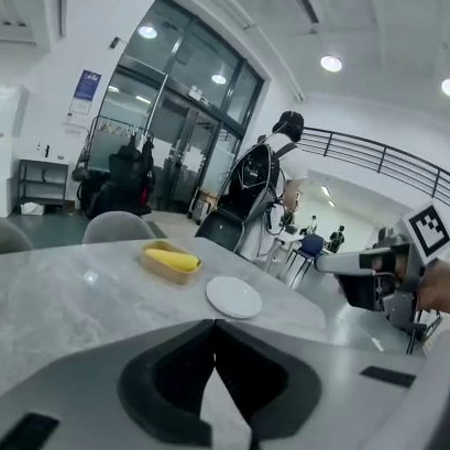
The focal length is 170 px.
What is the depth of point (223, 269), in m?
0.603
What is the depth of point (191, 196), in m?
4.273
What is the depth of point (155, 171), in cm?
343.5
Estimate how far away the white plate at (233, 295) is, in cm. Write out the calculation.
True size ≈ 16.8 cm
Edge pixels: (206, 284), (260, 311)
Apparent size = √((260 - 206)² + (311 - 284)²) = 60 px
Depth = focal length × true size / apparent size = 170 × 16.8 / 60 = 47.6 cm
